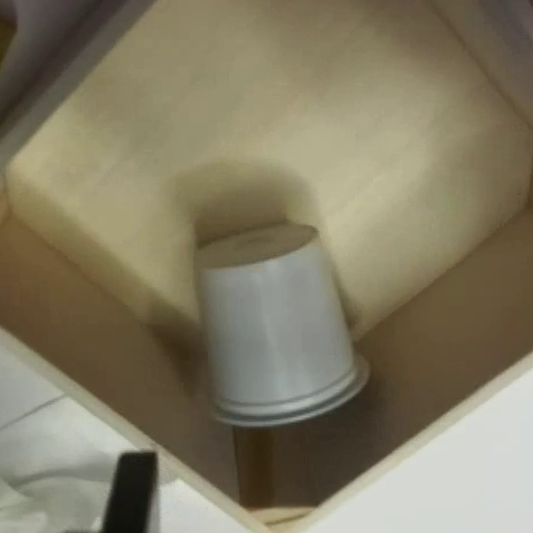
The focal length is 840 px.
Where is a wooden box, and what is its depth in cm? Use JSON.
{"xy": [338, 102], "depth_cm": 23.1}
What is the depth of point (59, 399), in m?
0.277
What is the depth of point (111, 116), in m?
0.229
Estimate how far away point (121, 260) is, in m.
0.252
